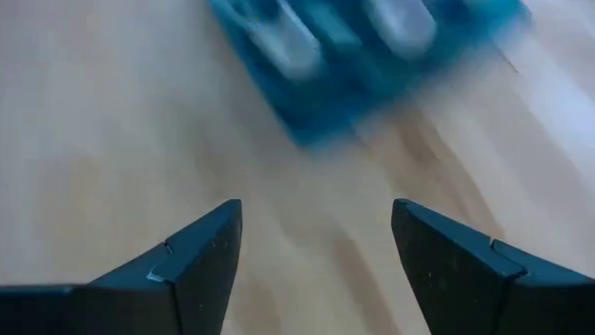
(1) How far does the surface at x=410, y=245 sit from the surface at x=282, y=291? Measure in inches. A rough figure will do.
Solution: About 6 inches apart.
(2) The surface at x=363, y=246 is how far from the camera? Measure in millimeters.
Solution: About 234 millimeters from the camera.
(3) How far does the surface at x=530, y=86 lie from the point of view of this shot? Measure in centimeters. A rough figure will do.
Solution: Maybe 26 centimeters.
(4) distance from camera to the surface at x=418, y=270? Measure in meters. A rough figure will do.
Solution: Around 0.09 meters.
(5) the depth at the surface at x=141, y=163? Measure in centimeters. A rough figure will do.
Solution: It's about 25 centimeters away.
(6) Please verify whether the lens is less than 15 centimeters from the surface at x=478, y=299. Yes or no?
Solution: Yes
